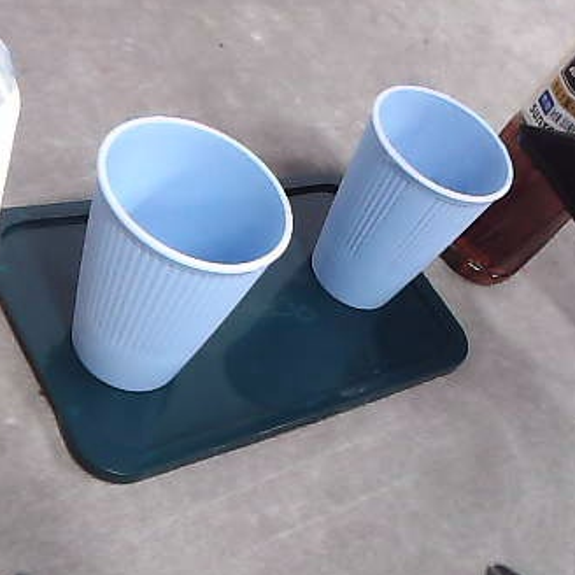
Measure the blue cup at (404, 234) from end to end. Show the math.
Physical size: about 12.3 cm
Opposite edges: (374, 308), (459, 104)
Size in the image = sqrt((459 - 374)^2 + (308 - 104)^2) = 221 px
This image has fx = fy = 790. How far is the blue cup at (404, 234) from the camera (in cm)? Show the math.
Distance = focal length * physical size / size in the image = 790 * 12.3 / 221 = 44.0 cm
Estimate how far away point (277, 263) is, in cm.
48.2
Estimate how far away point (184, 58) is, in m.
0.56
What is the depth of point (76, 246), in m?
0.42
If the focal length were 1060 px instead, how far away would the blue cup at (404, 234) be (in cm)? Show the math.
Distance = focal length * physical size / size in the image = 1060 * 12.3 / 221 = 59.0 cm
